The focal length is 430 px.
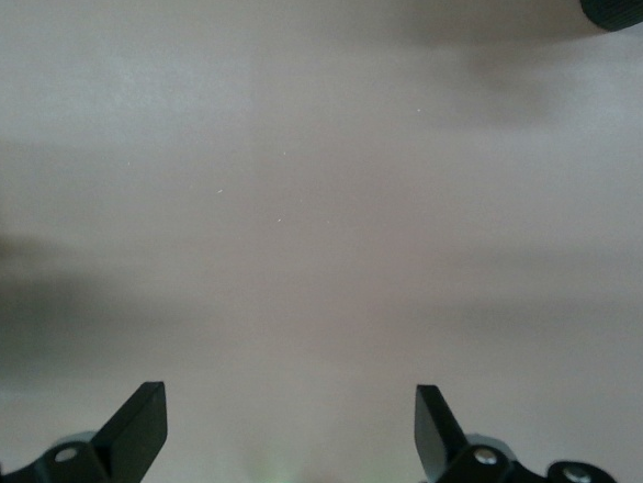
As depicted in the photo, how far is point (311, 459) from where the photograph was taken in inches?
25.97

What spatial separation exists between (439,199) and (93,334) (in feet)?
1.77

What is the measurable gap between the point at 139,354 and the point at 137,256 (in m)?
0.15

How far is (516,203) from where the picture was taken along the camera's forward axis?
1.824 feet

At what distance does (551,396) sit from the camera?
24.04 inches

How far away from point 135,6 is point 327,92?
266mm

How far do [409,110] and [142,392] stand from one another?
483 mm

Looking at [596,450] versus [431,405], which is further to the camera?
[596,450]

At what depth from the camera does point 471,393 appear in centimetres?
61.8

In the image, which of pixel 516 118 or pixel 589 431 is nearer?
pixel 516 118

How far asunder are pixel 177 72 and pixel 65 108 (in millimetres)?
162

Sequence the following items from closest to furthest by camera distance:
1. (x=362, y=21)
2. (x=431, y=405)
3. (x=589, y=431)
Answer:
1. (x=431, y=405)
2. (x=362, y=21)
3. (x=589, y=431)

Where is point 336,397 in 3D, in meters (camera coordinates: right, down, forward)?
(0.022, 0.234, 0.633)

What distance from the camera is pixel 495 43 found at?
516 millimetres

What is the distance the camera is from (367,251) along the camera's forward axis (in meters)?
0.58

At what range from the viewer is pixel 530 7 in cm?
50.5

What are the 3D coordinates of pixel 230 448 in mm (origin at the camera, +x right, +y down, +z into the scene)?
(-142, 325, 664)

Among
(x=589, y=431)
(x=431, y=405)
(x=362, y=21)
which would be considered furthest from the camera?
(x=589, y=431)

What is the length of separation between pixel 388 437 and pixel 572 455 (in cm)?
27.4

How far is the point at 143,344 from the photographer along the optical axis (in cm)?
63.4

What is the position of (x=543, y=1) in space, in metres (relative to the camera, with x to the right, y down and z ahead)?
(0.267, -0.288, 0.503)

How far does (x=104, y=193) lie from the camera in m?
0.59
